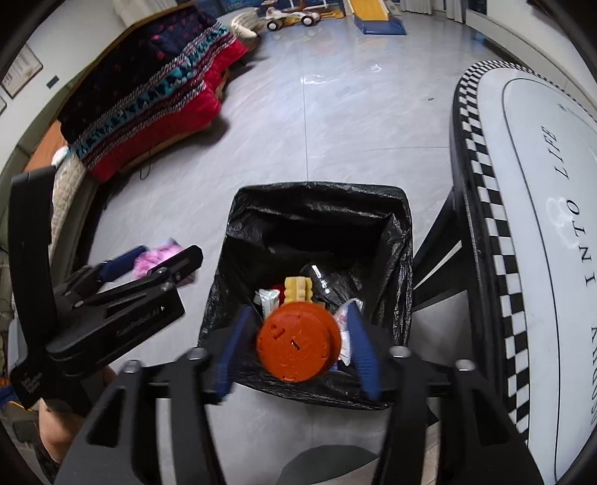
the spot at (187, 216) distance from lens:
74.0 centimeters
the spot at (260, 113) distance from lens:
86.7 centimeters
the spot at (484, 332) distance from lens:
9.2 centimeters
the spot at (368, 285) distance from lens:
35.1 centimeters
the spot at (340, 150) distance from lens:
67.8 centimeters
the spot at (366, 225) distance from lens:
35.7 centimeters
